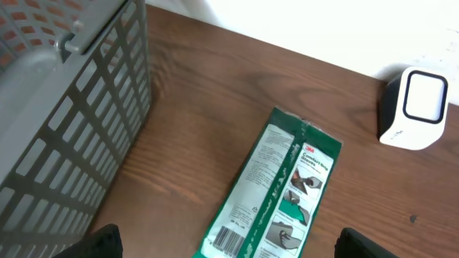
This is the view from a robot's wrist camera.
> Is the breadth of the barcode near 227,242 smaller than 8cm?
Yes.
